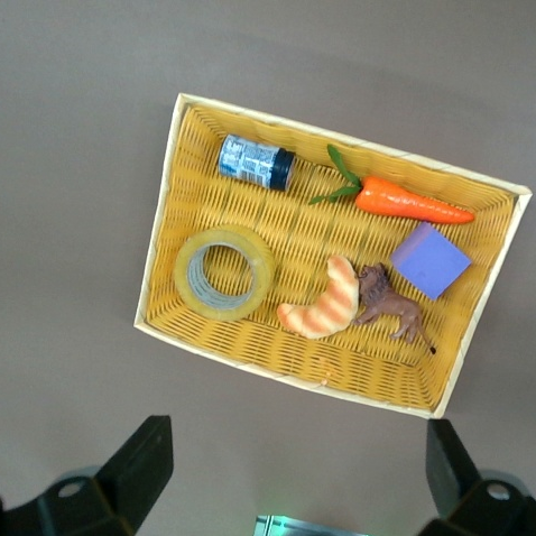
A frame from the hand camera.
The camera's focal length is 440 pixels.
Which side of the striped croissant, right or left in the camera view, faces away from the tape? right
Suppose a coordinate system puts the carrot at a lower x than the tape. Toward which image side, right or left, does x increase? left
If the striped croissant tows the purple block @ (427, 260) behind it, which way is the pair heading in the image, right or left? left
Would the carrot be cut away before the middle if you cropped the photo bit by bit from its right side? yes
